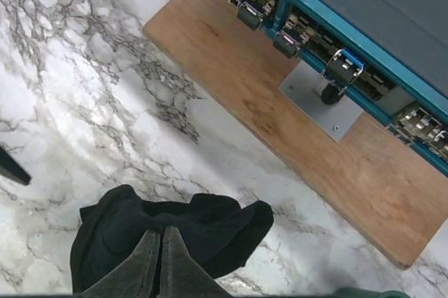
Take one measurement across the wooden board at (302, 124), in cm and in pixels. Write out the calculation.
Actual span ≈ 43.9 cm
Edge pixels: (160, 10), (435, 232)
Apparent span = √((435 - 160)² + (232 - 10)²) = 353 px
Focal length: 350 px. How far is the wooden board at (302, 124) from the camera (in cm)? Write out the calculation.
Depth = focal length · actual span / apparent span = 350 · 43.9 / 353 = 43.5 cm
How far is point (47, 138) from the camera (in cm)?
41.3
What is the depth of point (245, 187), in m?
0.43
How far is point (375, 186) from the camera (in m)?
0.43
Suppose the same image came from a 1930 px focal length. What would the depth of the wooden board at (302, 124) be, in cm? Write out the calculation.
Depth = focal length · actual span / apparent span = 1930 · 43.9 / 353 = 240.0 cm
